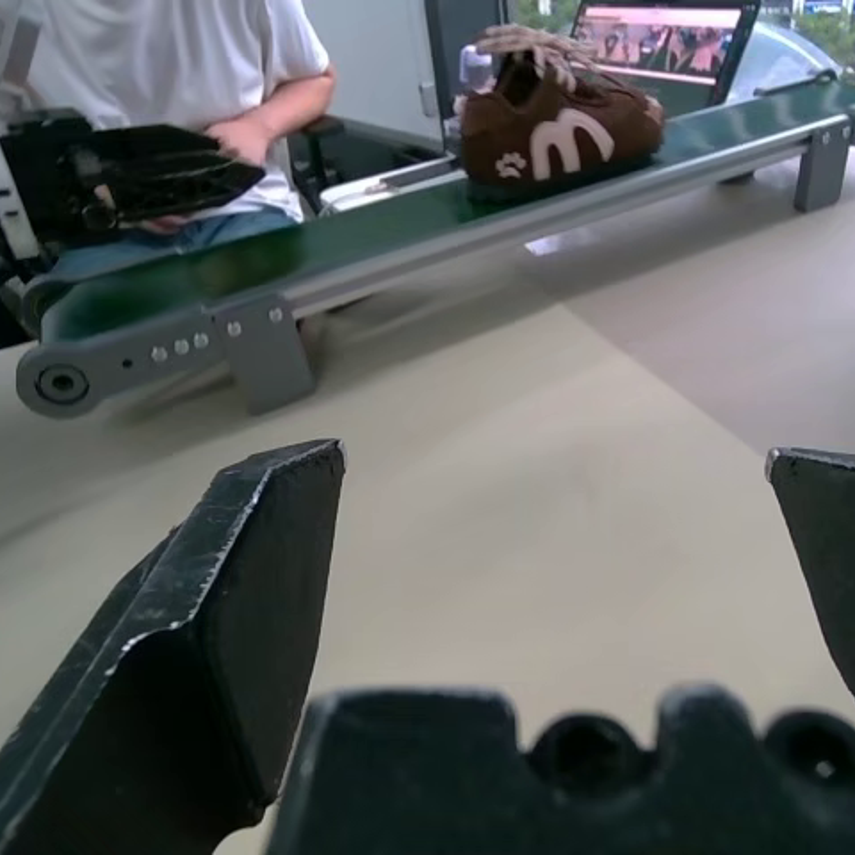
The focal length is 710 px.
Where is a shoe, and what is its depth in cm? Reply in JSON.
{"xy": [560, 125], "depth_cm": 43.8}
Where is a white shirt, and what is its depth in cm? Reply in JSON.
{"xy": [187, 63], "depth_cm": 91.4}
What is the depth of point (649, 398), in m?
0.380
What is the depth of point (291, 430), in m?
0.385
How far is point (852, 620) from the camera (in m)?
0.083
